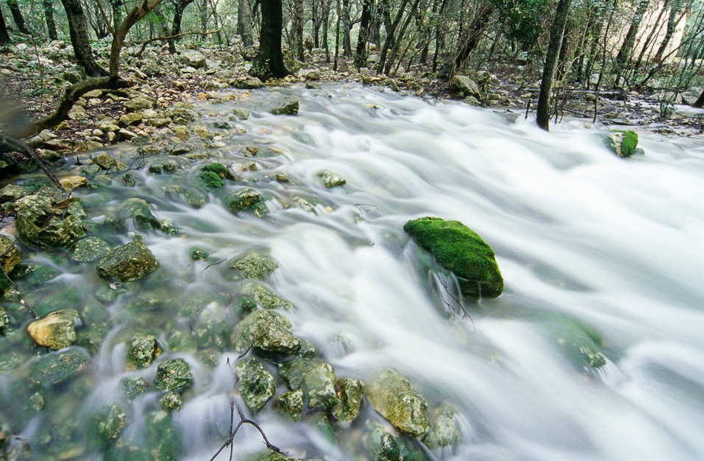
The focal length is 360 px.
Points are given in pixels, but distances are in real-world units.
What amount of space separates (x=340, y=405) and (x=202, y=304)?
126 cm

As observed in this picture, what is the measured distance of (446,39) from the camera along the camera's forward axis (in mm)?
13339

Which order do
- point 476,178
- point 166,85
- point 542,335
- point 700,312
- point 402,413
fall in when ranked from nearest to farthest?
point 402,413 < point 542,335 < point 700,312 < point 476,178 < point 166,85

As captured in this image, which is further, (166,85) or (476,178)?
(166,85)

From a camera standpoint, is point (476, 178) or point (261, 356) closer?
point (261, 356)

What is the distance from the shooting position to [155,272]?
2860mm

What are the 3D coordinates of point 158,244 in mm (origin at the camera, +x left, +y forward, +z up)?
(1743, 3253, -122)

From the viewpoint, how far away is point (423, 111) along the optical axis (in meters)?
8.51

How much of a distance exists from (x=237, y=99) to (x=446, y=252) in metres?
6.09

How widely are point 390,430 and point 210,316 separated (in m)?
1.43

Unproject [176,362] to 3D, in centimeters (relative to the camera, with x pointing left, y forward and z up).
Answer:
(107, 222, -80)

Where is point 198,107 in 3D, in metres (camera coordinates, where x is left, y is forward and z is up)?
(2.83, 6.62, 2.25)

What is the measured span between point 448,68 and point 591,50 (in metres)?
3.93

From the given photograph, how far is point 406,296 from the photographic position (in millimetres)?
3286

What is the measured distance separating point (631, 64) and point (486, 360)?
14828 mm

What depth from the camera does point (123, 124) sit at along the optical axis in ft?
17.2

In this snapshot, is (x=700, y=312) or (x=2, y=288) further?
(x=700, y=312)

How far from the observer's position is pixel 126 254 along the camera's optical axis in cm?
279

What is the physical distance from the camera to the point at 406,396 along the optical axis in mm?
2165

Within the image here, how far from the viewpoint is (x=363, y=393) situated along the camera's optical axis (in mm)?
2214

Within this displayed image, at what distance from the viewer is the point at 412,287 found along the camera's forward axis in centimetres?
335

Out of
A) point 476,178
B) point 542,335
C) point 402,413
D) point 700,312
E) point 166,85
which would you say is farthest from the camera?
point 166,85

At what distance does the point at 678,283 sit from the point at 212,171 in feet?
17.5
